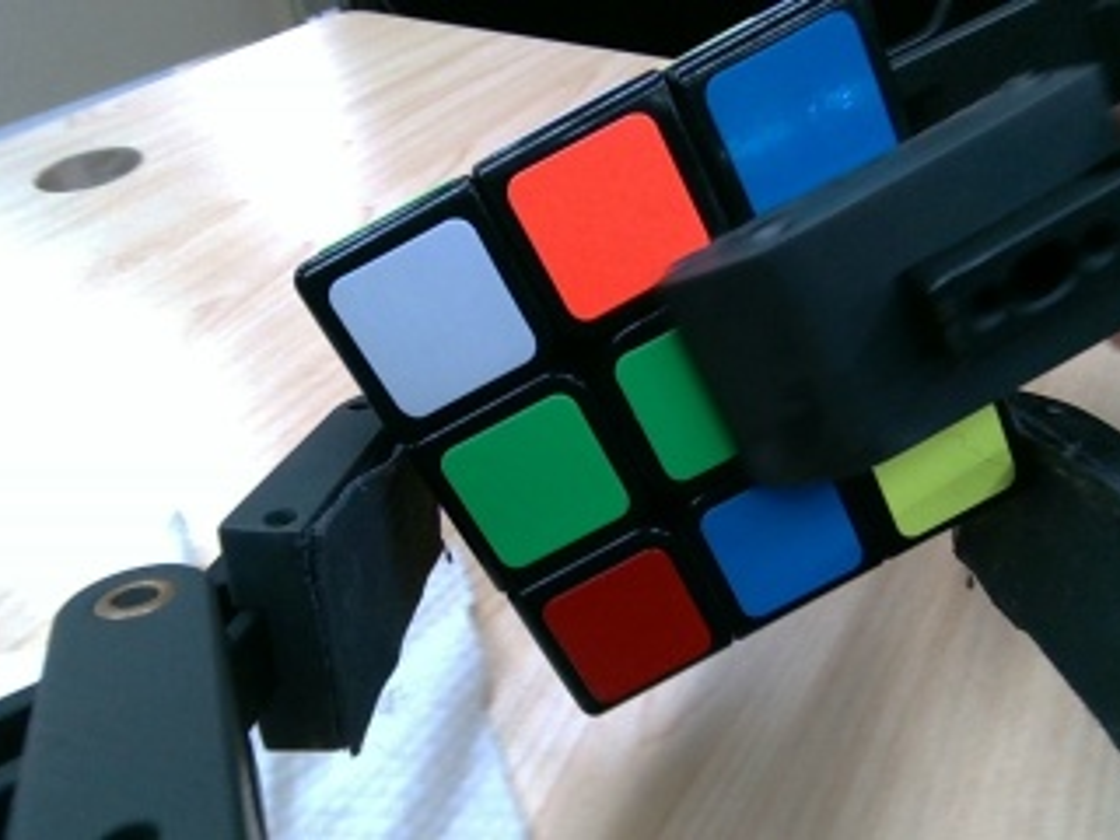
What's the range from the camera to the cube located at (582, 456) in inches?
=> About 3.2 inches
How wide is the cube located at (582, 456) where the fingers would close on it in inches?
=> About 0.6 inches
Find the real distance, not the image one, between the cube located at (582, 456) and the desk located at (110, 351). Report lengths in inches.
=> About 10.0 inches
